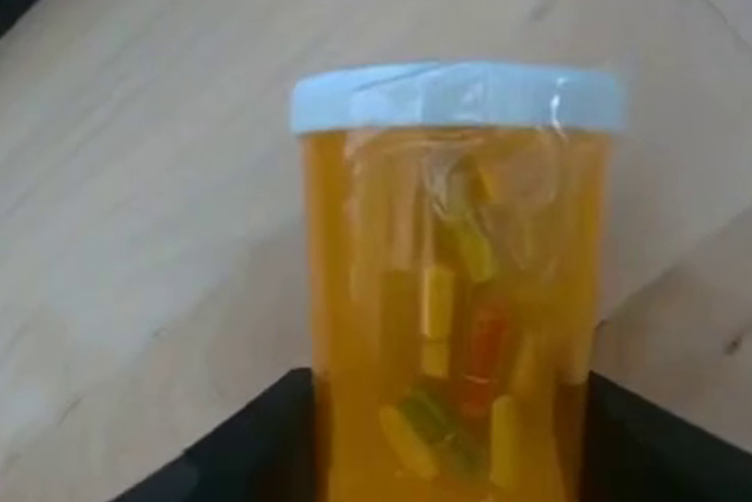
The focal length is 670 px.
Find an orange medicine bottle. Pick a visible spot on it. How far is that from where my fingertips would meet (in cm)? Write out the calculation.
Where the fingertips would meet: at (445, 401), depth ≈ 11.0 cm
Orange medicine bottle: at (453, 321), depth ≈ 8.0 cm
Ahead = object depth − fingertip depth = 8.0 − 11.0 = -3.0 cm
Right of the fingertips ≈ -0.2 cm
Down from the fingertips ≈ -1.5 cm
Distance = √(ahead² + right² + down²) = √((-3.0)² + (-0.2)² + (-1.5)²) = 3.4 cm
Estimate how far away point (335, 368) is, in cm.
8.8
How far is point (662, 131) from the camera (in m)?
0.107
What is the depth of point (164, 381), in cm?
12.4
